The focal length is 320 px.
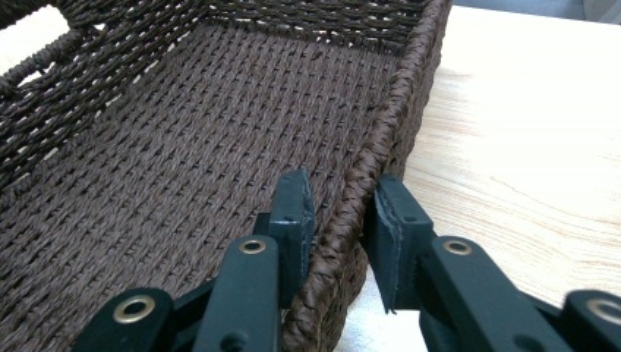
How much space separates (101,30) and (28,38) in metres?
0.196

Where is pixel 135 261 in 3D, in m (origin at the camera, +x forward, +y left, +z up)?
(0.190, 0.105, -0.052)

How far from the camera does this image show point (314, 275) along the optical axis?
3.09 inches

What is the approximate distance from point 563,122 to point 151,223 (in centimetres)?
31.7

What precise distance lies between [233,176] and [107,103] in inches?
5.73

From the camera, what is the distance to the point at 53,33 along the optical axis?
14.42 inches

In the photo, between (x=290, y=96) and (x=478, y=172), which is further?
(x=290, y=96)

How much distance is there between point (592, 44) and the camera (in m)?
0.307

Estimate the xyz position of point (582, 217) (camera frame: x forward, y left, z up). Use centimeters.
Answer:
(20.4, -17.6, -2.7)

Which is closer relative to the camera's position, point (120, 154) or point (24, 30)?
point (120, 154)

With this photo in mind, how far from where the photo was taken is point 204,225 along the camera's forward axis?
0.655ft

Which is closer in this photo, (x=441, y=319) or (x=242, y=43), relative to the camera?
(x=441, y=319)

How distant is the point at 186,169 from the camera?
0.226 metres

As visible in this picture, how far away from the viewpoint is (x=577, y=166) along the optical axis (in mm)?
228

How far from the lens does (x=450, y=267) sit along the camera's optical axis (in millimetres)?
64

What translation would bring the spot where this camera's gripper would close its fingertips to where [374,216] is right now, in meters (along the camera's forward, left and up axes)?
(-0.023, -0.009, -0.005)

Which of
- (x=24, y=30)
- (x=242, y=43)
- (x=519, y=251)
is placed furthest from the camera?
(x=24, y=30)

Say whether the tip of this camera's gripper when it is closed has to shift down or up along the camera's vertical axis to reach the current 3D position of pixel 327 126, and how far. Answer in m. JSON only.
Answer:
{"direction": "up", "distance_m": 0.042}

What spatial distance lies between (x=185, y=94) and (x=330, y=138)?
5.29 inches

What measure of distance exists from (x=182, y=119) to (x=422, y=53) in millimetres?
188

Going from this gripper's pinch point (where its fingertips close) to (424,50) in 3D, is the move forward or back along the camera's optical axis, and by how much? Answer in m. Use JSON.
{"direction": "forward", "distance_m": 0.038}

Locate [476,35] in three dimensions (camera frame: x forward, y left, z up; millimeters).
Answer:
(326, -172, 144)

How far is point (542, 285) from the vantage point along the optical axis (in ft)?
0.596

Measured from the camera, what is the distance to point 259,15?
0.996 ft

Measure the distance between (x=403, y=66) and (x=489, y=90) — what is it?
18.4 centimetres

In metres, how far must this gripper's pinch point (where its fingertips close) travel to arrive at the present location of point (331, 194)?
0.089

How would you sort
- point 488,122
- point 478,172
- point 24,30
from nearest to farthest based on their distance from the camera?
point 478,172 < point 488,122 < point 24,30
